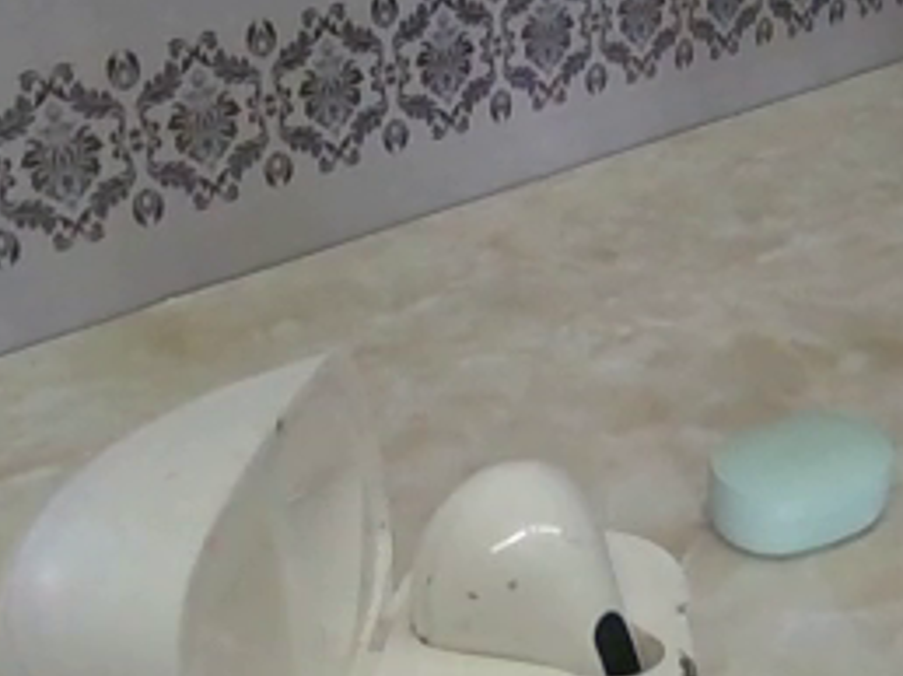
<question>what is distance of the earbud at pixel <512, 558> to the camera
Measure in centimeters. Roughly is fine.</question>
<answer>9 cm</answer>
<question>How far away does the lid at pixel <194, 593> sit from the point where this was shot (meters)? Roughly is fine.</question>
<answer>0.07 m</answer>
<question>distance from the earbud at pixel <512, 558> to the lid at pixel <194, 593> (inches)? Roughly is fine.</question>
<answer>1 in</answer>
